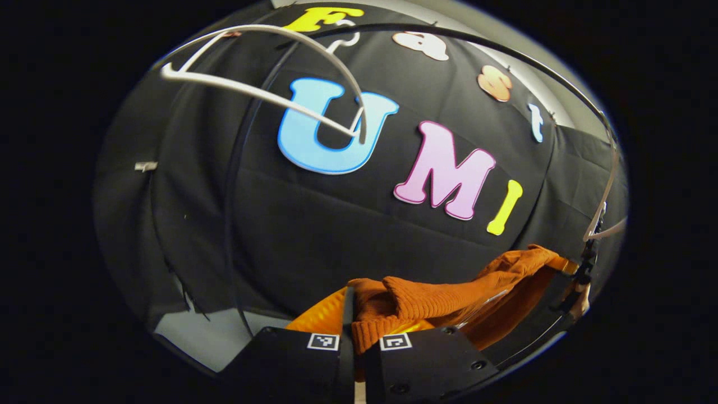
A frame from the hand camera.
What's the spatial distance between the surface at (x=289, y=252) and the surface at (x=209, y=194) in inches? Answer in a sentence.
The vector from the surface at (x=289, y=252) to the surface at (x=209, y=194) has a length of 14.4in.

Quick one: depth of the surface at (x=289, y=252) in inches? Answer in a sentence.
The camera sees the surface at (x=289, y=252) at a depth of 22.0in.

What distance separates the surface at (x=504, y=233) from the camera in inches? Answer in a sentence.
The distance from the camera to the surface at (x=504, y=233) is 26.0in.

